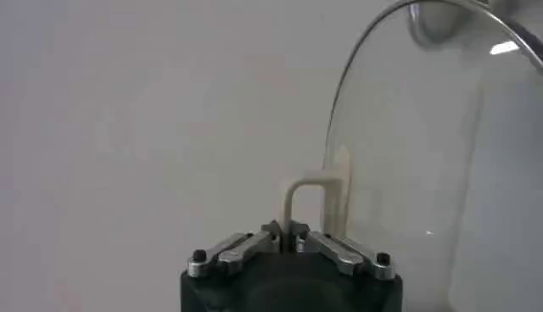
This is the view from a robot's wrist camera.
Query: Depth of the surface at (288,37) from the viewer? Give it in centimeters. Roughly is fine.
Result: I'd say 54cm.
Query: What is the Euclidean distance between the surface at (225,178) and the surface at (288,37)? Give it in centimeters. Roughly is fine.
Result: That's roughly 31cm.
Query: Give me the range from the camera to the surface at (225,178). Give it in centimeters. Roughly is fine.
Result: About 59cm.
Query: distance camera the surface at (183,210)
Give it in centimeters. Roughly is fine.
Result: It's 61cm away.
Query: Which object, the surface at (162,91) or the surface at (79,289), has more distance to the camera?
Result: That would be the surface at (79,289).
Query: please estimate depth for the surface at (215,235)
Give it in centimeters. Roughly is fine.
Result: About 61cm.
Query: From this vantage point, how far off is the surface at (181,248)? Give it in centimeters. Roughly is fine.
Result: About 62cm from the camera.
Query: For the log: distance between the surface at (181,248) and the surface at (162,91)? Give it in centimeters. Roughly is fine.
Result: 35cm or so.
